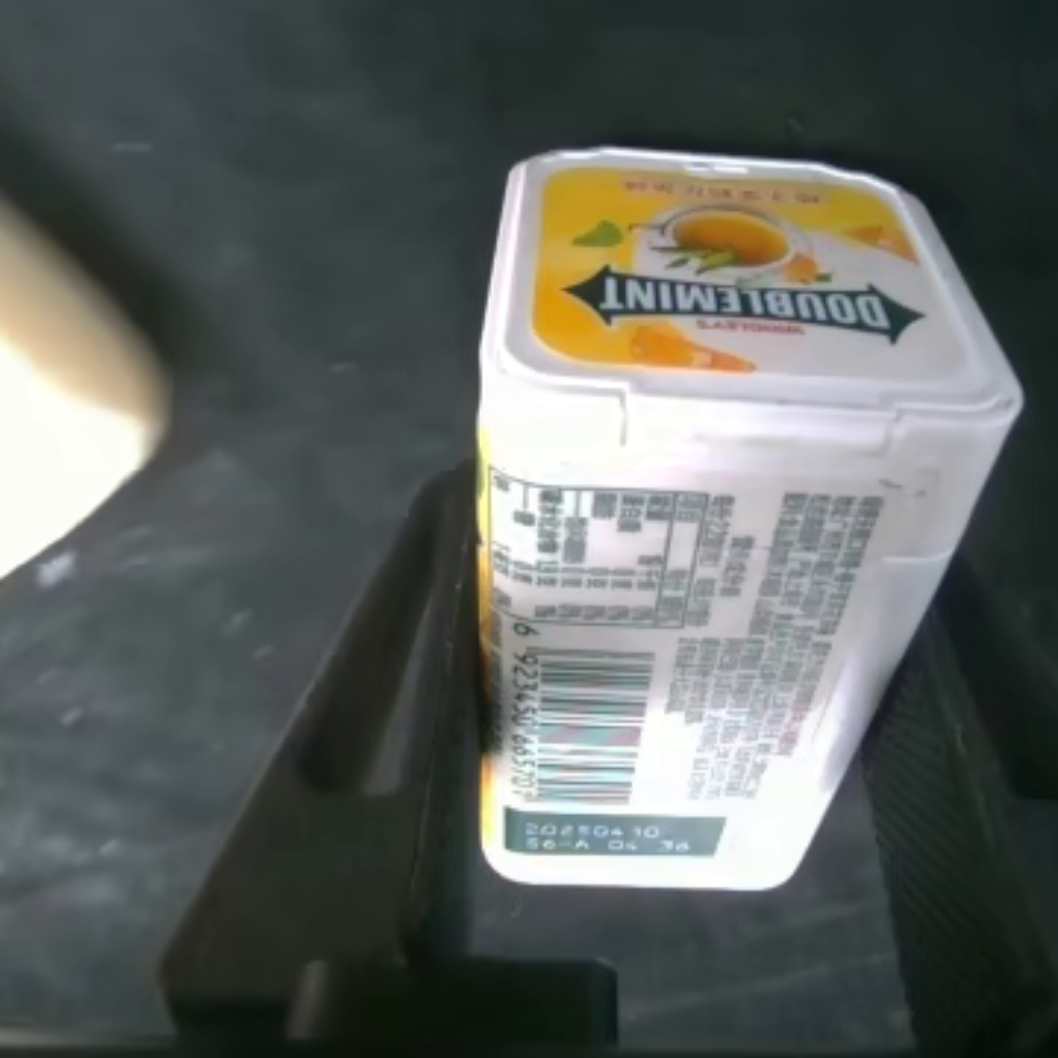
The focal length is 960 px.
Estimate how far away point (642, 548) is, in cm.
9.3
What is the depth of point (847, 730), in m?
0.113
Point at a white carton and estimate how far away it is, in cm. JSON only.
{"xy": [750, 395], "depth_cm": 8.3}
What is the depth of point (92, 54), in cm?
10.0
